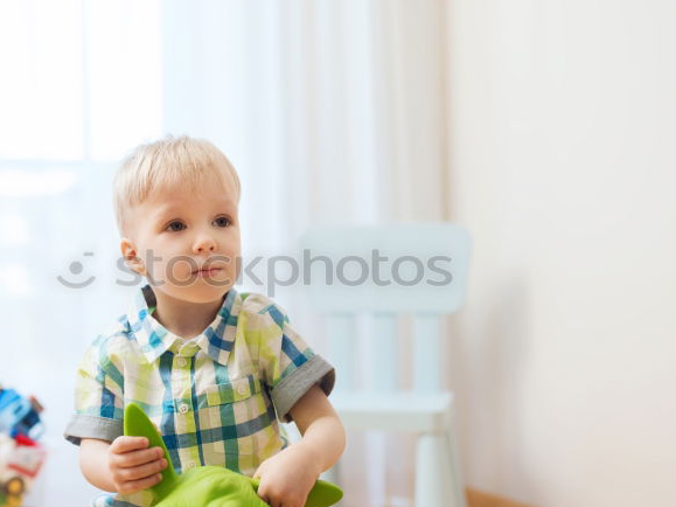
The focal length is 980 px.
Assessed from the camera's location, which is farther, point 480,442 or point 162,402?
point 480,442

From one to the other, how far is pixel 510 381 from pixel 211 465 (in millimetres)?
1233

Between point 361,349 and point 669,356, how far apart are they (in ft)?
2.26

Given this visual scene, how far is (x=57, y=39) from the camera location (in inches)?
74.3

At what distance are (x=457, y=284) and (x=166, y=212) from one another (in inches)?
43.5

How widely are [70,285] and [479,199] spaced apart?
3.05 feet

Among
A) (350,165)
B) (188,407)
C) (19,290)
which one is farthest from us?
(350,165)

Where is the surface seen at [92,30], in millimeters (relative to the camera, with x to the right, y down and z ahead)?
(-489, -444, 1924)

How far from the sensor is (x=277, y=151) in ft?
6.90

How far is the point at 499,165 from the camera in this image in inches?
85.7

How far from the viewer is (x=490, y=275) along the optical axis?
86.1 inches

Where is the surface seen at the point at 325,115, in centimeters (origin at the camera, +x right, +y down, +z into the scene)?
(-3, -31, 218)

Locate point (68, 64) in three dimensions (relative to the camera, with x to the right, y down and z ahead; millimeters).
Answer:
(-532, -372, 1896)

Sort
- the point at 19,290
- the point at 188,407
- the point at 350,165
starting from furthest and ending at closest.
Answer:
the point at 350,165 → the point at 19,290 → the point at 188,407

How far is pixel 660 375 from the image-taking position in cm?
179

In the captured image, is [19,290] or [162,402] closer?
[162,402]

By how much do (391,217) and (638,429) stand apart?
2.36ft

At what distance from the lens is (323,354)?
6.99ft

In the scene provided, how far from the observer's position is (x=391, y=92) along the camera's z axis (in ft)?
7.41

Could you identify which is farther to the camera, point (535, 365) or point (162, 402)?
point (535, 365)

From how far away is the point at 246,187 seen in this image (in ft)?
6.84

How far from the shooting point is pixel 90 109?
6.30 ft

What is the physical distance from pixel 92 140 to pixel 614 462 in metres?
1.18
